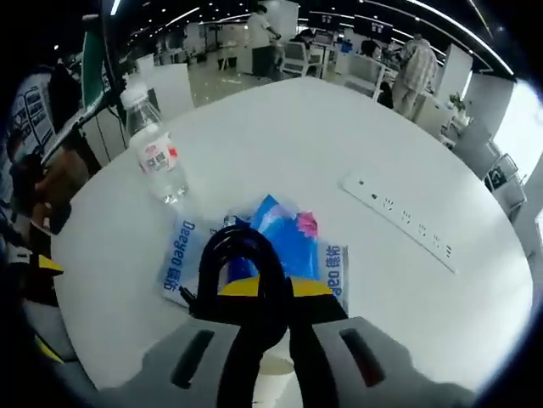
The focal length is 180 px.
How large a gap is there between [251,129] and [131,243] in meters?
0.327

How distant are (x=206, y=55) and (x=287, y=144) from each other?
233.61 inches

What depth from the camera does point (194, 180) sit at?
278 millimetres

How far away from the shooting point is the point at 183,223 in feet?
0.660

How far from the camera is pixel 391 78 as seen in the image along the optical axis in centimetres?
142.1

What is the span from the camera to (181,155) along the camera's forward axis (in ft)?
1.046

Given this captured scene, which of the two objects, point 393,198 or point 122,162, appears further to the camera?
point 122,162

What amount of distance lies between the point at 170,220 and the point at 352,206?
27.5cm

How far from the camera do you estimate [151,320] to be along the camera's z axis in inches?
5.59

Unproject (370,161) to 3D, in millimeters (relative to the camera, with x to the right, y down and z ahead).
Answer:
(203, -85, 334)

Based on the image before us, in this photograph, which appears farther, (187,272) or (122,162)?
(122,162)

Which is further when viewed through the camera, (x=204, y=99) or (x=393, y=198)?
(x=204, y=99)

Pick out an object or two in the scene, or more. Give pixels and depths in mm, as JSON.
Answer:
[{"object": "blue wipe packets", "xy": [292, 242], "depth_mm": 173}, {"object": "bottle", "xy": [157, 157], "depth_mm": 176}]

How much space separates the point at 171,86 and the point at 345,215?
6.172ft

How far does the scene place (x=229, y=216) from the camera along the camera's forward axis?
9.45 inches

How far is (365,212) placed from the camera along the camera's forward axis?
255 millimetres

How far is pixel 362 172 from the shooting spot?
310mm

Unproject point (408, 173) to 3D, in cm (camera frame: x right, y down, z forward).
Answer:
(30.7, -6.3, 32.4)
